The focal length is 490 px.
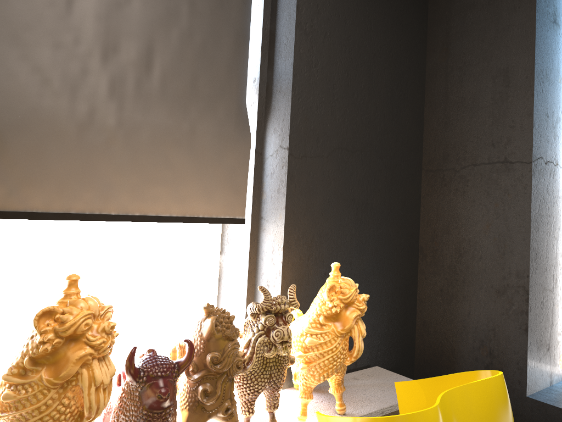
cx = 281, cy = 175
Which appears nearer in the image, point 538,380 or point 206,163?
point 206,163

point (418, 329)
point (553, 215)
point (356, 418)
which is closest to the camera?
point (356, 418)

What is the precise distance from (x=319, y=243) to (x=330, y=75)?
89 centimetres

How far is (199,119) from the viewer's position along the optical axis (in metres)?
2.33

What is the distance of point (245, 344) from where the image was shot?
1816mm

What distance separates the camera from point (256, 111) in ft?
8.40

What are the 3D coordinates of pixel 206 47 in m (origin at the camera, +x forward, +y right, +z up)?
(2.37, -0.36, 0.63)

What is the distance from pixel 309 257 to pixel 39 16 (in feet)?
5.31

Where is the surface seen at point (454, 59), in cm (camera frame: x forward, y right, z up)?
(297, 106, 71)

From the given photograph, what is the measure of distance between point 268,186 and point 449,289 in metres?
1.29

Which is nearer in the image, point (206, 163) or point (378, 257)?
point (206, 163)

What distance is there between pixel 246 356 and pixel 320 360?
318mm

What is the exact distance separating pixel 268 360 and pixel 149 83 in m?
1.29

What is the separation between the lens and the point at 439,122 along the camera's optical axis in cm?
302

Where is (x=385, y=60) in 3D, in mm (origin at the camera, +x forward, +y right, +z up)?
(2877, 616, 681)

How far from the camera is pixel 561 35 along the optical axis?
111 inches

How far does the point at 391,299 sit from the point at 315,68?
4.66 ft

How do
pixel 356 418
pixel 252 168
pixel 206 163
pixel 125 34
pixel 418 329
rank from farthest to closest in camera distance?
pixel 418 329
pixel 252 168
pixel 206 163
pixel 125 34
pixel 356 418

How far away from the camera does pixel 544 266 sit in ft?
8.65

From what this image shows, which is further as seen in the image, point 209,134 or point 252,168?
point 252,168

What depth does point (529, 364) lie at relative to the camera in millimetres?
2515

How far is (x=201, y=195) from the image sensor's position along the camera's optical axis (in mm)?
2344

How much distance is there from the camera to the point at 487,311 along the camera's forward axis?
106 inches
